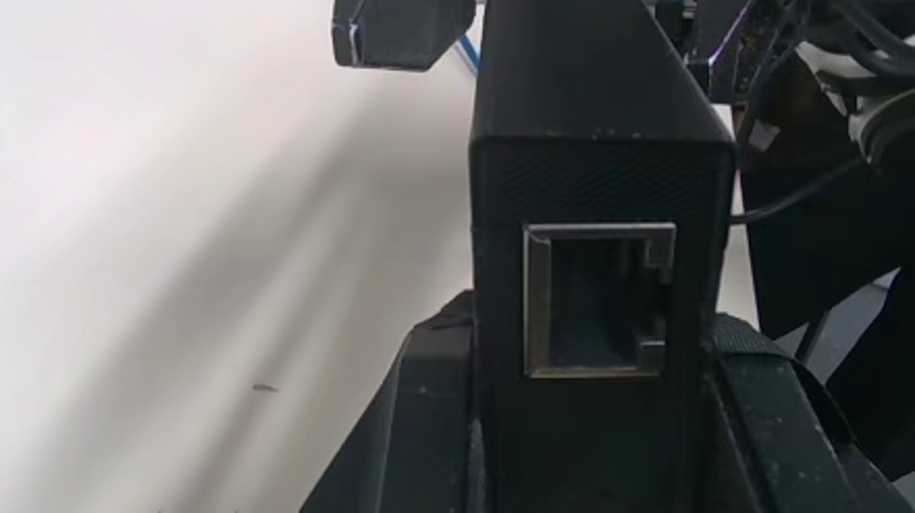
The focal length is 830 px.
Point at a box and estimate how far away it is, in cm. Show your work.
Position in the image: (602, 298)
Endpoints: (477, 321), (710, 321)
Size in pixels = 710 - 477 = 233 px
Physical size ≈ 2.0 cm
Depth = focal length · physical size / size in pixels = 830 · 2.0 / 233 = 7.1 cm
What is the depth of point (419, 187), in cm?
31.9
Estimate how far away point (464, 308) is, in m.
0.091
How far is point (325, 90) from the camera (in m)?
0.346
